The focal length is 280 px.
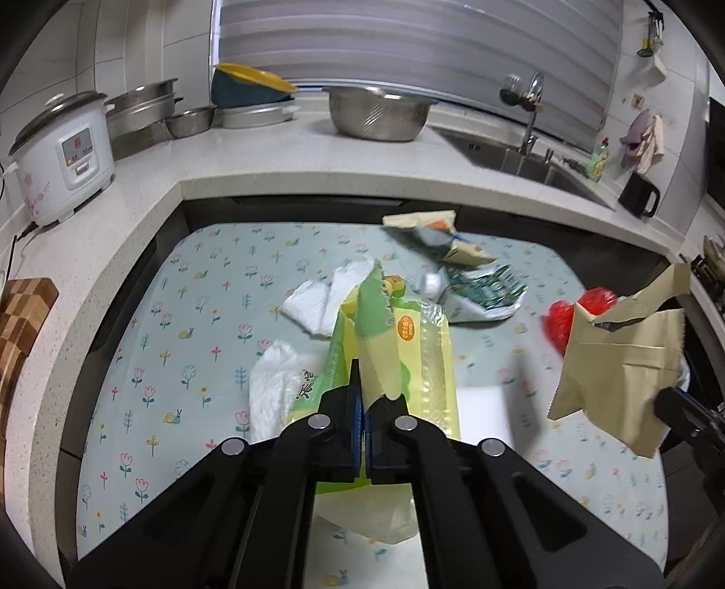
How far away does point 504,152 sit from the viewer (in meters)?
0.830

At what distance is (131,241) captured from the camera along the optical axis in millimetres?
259

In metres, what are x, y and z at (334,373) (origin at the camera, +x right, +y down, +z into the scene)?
(-0.013, 0.036, 0.125)

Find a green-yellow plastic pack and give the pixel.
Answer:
[408,345]

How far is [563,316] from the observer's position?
270mm

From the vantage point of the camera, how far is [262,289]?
312 mm

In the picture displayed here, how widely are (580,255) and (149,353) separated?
897 mm

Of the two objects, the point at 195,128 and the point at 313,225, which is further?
the point at 195,128

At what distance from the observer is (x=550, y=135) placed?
34.80 inches

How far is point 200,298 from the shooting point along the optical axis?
295 millimetres

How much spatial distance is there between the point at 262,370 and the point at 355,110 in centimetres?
52.9

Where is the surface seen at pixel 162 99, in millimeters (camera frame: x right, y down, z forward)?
(-538, -522, 458)

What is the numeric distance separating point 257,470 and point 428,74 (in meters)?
1.090

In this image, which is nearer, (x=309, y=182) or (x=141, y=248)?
(x=141, y=248)

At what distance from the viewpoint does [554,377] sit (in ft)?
0.823

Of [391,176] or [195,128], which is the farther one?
[195,128]

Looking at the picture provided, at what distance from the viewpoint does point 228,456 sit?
61 mm

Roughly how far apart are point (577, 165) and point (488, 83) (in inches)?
20.16
